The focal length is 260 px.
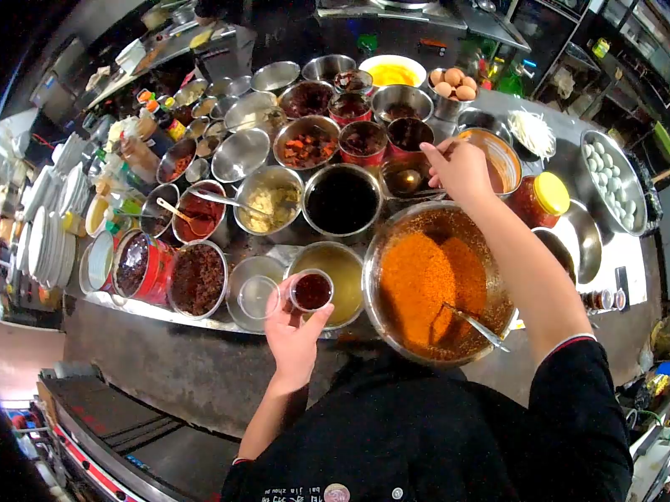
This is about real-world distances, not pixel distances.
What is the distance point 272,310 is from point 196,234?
38.0 cm

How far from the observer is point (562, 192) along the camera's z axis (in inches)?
14.42

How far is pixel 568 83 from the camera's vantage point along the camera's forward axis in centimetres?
107.4

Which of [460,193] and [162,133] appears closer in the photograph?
[460,193]

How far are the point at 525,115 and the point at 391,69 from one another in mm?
452

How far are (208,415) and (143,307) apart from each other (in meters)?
1.196

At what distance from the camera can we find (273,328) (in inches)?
12.39

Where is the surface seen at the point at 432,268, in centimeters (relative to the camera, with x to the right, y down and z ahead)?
(19.9, 3.5, 50.4)

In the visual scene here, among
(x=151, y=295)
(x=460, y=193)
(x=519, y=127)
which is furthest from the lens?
(x=519, y=127)

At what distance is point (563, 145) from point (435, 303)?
2.867ft

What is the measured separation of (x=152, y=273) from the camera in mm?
463

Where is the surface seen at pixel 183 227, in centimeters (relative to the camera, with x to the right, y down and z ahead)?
(-37.9, -6.0, 56.1)

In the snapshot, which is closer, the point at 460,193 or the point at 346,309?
the point at 460,193

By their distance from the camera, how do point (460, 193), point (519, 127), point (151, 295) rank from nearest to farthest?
point (460, 193), point (151, 295), point (519, 127)

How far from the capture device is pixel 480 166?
283mm

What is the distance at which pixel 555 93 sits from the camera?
1.300 meters

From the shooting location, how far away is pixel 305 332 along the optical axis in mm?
311

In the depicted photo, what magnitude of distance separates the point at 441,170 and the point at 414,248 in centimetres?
22.8

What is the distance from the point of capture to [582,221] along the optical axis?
1.579 feet

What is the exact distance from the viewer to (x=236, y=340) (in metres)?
1.366

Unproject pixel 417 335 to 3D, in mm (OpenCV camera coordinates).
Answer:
(161, 168, 473)

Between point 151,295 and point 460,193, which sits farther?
point 151,295

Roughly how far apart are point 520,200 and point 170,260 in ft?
2.576
